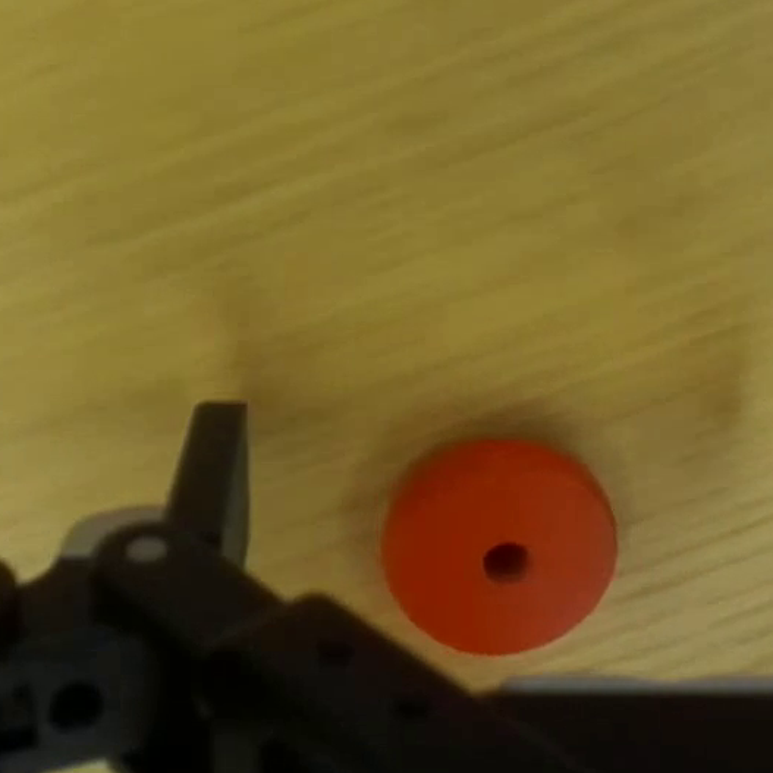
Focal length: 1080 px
Please check if the orange disc at (497, 527)'s width goes beyond 2 centimeters. Reply YES or NO.
Answer:
YES
please estimate depth for the orange disc at (497, 527)
No need to be exact.
Answer:
17 centimeters
